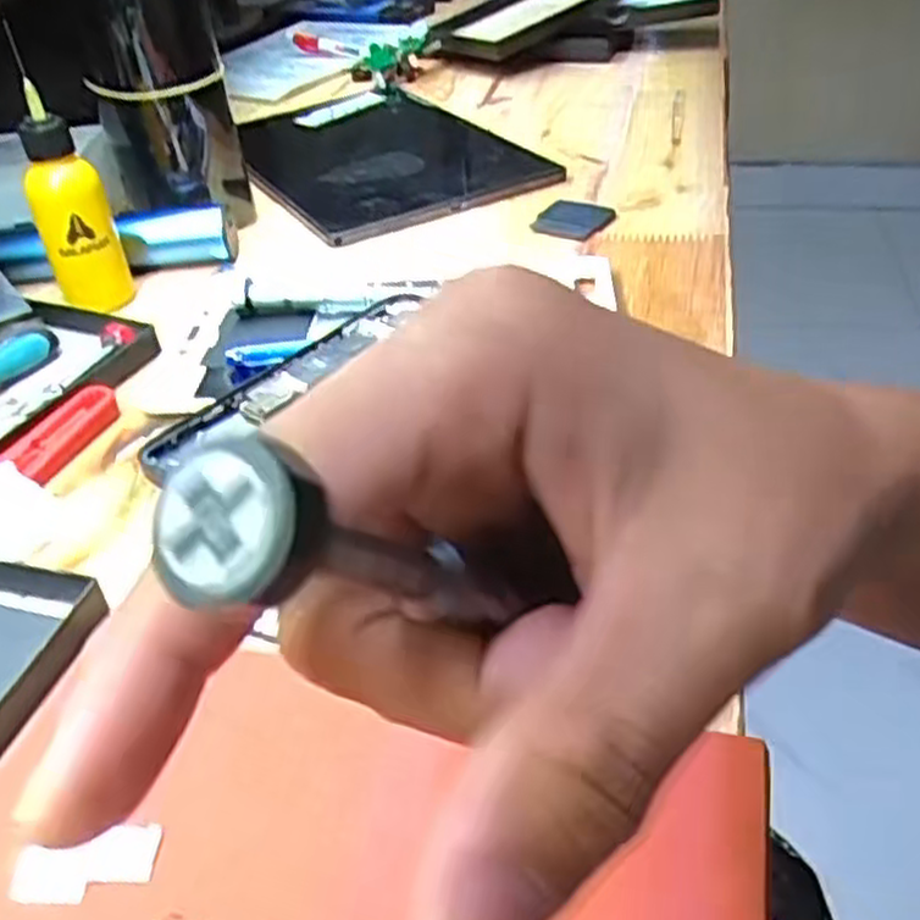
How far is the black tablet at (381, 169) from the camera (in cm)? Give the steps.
Edges: (238, 126), (564, 179)
True size ~ 20.9 cm
Size in the image = sqrt((564 - 238)**2 + (179 - 126)**2) = 330 px
Focal length ~ 910 px
Distance = focal length * true size / size in the image = 910 * 20.9 / 330 = 57.6 cm
